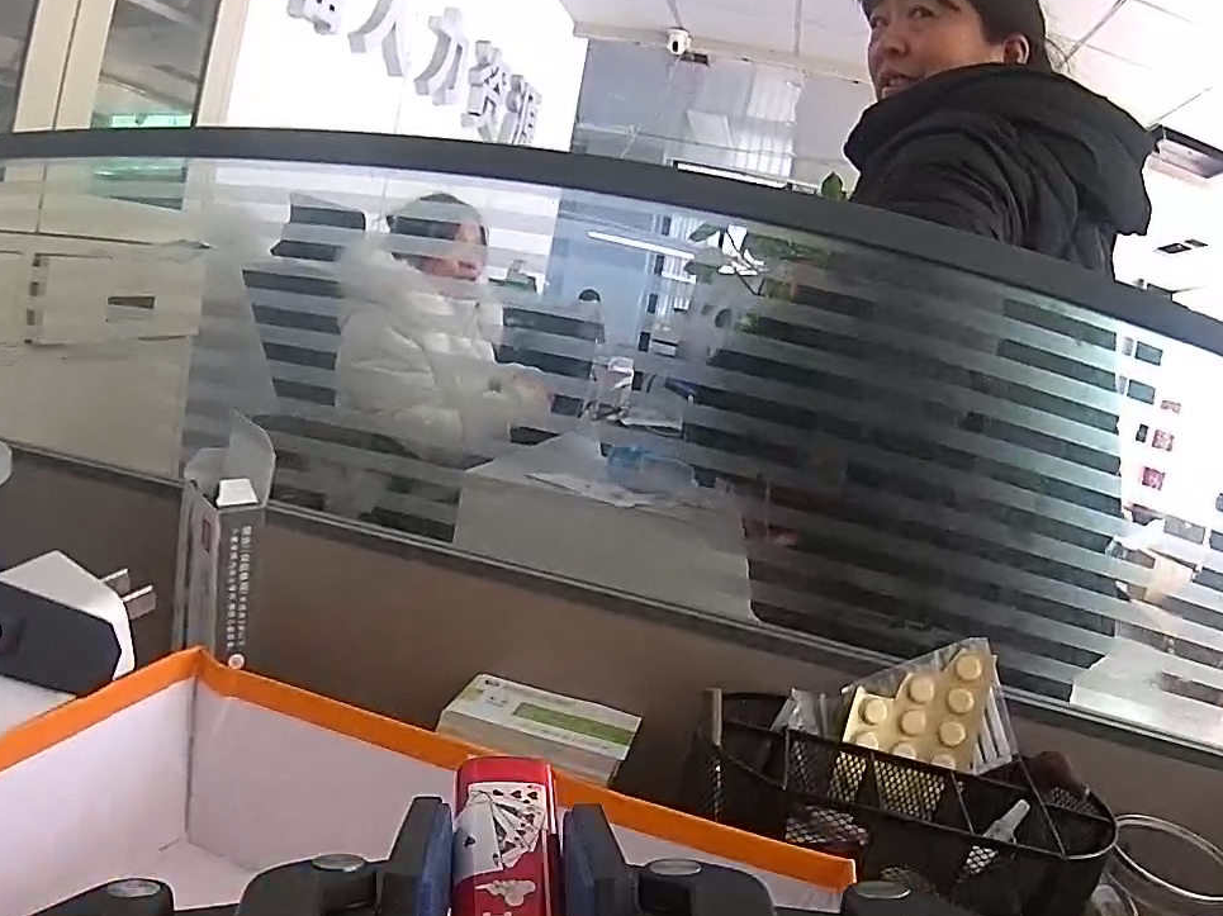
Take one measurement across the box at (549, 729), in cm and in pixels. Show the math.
Real size ≈ 9.3 cm
Edges: (453, 700), (628, 753)
Size in pixels = √((628 − 453)² + (753 − 700)²) = 183 px
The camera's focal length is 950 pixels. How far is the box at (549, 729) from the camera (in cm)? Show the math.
Distance from the camera = focal length × real size ÷ size in pixels = 950 × 9.3 ÷ 183 = 48.3 cm
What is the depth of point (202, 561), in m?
0.495
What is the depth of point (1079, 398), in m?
0.399
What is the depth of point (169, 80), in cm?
125.6
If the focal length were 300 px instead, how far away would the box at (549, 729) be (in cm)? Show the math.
Distance from the camera = focal length × real size ÷ size in pixels = 300 × 9.3 ÷ 183 = 15.2 cm
